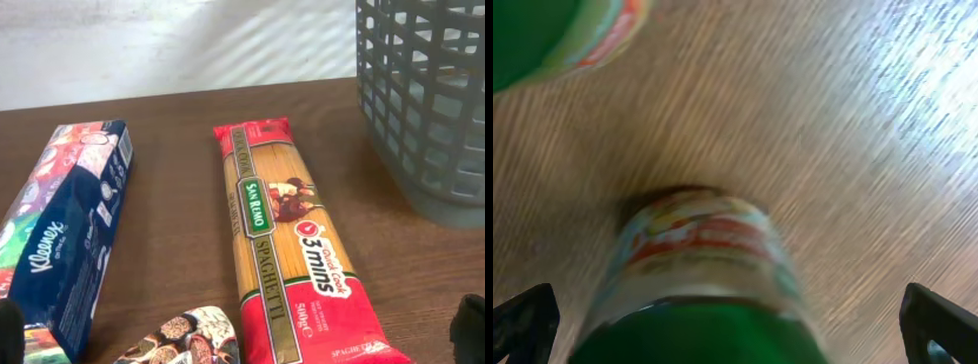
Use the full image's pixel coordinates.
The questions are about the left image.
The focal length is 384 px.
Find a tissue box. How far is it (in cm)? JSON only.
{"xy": [61, 237], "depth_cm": 26.7}
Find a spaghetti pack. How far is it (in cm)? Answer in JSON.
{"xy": [284, 254], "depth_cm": 28.4}
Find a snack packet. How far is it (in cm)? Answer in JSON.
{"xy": [179, 354], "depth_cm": 18.0}
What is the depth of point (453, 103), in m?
0.275
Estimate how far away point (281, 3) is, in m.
0.537
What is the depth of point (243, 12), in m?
0.538
